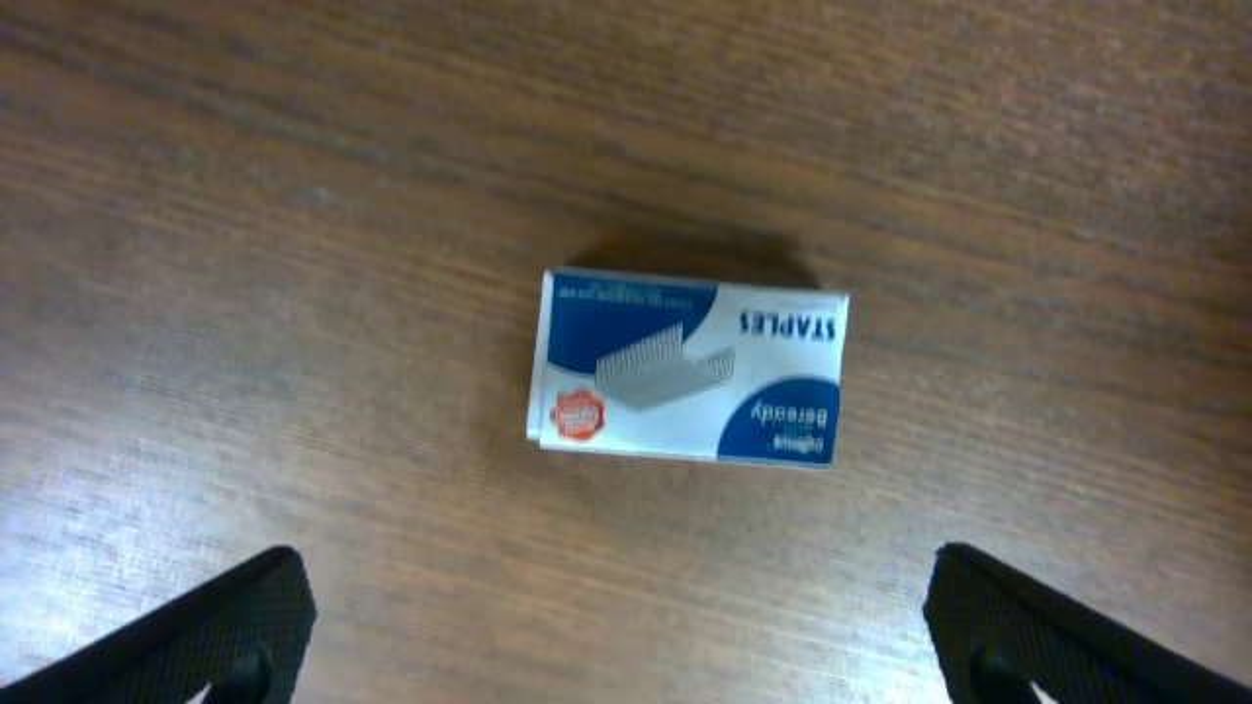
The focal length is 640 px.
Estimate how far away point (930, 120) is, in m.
0.119
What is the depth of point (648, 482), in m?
0.127
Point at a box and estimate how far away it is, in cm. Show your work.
Pixel: (689, 364)
Opposite edges: (535, 356), (837, 384)
Apparent span = √((837 - 535)² + (384 - 356)²) = 303 px
True span ≈ 5.2 cm
Distance from the camera = focal length · true span / apparent span = 640 · 5.2 / 303 = 11.0 cm
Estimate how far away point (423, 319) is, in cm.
12.1
